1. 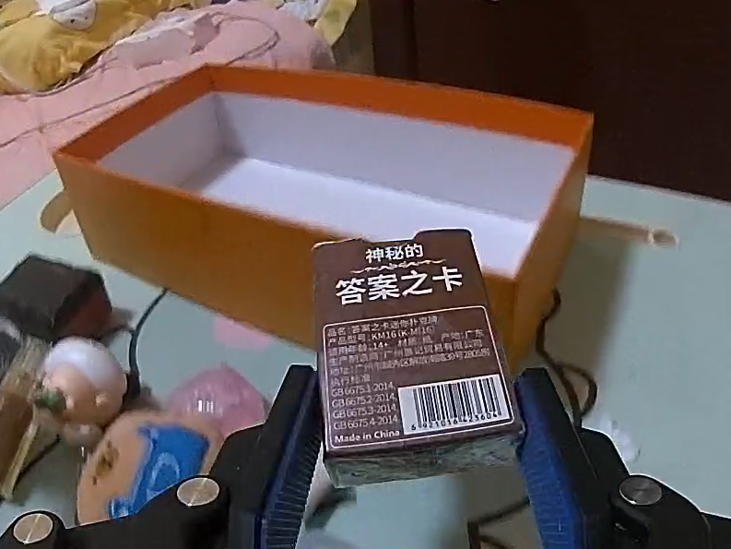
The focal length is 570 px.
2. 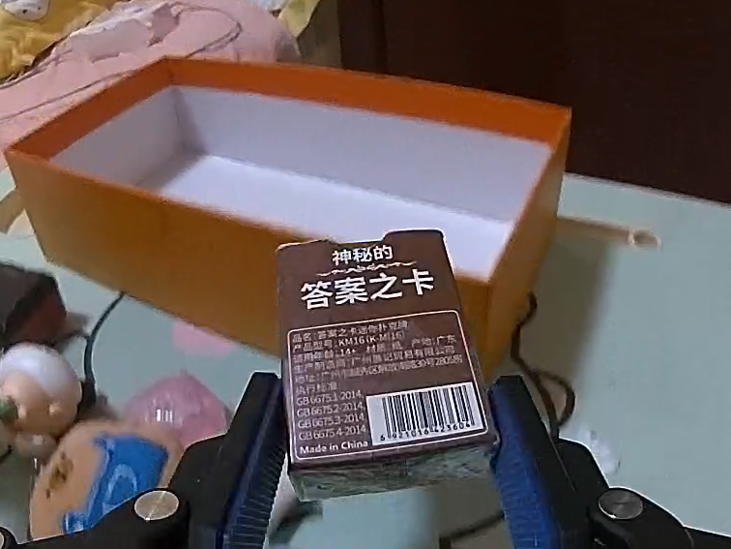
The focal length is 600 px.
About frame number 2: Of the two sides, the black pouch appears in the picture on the left.
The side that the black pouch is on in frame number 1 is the left.
